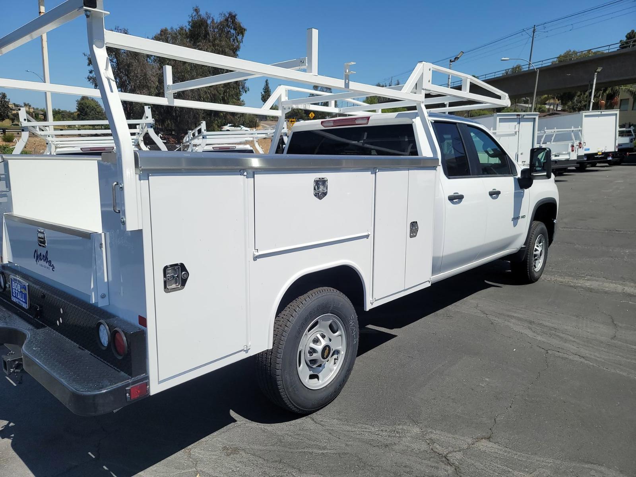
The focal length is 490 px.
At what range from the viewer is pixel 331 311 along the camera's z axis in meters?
3.36

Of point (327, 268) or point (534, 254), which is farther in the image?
point (534, 254)

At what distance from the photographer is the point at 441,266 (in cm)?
465

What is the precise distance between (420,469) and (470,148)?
3.30 metres

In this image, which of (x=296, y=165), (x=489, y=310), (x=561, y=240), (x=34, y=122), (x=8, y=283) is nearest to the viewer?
(x=296, y=165)

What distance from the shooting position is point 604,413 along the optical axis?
3543mm

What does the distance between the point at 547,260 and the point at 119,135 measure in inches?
306

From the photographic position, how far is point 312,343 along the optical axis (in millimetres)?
3361

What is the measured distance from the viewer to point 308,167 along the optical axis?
119 inches

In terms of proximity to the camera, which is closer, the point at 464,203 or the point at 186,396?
the point at 186,396

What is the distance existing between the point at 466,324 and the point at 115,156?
4179mm

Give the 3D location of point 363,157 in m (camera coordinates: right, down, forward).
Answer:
(0.33, -0.58, 3.47)

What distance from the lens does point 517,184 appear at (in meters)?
5.77

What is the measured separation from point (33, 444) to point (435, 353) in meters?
3.25

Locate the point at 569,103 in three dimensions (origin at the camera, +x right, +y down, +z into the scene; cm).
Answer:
(3756, -2025, 7306)

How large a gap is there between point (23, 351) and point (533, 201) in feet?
18.8

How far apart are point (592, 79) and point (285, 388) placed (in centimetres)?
4812

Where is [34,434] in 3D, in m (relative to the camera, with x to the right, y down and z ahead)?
(-1.88, 1.30, 3.23)

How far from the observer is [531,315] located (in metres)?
5.57

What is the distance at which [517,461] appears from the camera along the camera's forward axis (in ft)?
9.81

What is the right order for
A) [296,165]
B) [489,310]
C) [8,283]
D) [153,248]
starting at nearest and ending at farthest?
[153,248] < [296,165] < [8,283] < [489,310]

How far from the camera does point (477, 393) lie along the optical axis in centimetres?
381

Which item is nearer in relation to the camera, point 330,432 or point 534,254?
point 330,432
